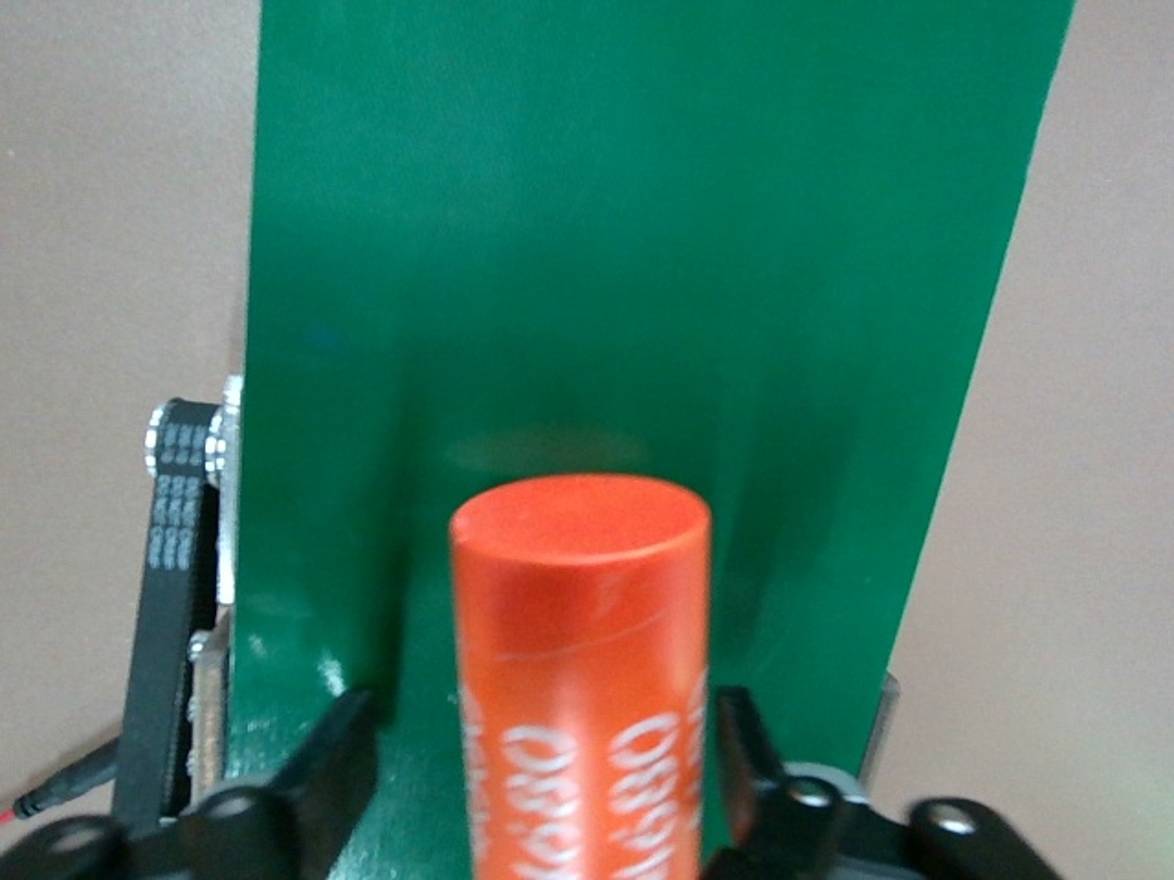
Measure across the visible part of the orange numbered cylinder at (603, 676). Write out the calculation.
Physical size ≈ 4.3 cm
Edges: (459, 676), (707, 676)
Apparent size = 707 − 459 = 248 px
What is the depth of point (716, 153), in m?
0.135
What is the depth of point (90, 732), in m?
0.215
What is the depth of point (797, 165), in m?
0.138
